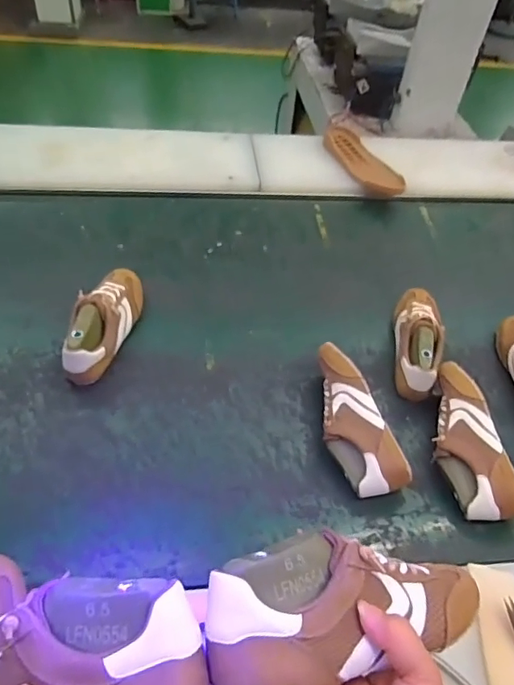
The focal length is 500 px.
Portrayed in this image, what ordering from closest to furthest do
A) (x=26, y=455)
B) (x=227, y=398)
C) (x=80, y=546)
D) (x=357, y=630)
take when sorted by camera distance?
(x=357, y=630), (x=80, y=546), (x=26, y=455), (x=227, y=398)

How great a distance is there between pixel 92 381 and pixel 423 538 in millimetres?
539

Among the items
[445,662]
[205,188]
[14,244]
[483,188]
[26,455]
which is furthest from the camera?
[483,188]

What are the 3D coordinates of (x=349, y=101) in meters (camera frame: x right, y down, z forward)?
(0.277, -0.725, 1.503)

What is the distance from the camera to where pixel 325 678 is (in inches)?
12.61

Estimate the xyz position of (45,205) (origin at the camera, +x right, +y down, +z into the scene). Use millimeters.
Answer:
(-464, -302, 1100)

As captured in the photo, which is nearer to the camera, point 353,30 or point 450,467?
point 450,467

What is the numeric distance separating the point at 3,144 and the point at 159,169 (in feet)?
1.17

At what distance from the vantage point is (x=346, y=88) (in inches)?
60.37

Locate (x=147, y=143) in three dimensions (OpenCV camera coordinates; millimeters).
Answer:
(-271, -490, 1235)

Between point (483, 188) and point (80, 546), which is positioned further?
point (483, 188)

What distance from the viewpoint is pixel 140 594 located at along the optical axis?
32.2cm

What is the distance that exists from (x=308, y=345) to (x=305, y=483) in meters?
0.27

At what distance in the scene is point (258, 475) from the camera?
724mm

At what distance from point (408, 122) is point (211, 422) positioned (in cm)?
111.0

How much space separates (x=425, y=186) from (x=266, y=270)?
0.65 metres

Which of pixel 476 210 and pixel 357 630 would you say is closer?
pixel 357 630

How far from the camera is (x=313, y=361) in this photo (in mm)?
878

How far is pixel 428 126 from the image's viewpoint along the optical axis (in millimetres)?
1448

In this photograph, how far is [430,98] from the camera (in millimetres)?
1371

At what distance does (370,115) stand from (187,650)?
1524 mm

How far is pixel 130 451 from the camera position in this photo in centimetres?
73.5

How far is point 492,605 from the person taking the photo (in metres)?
0.57
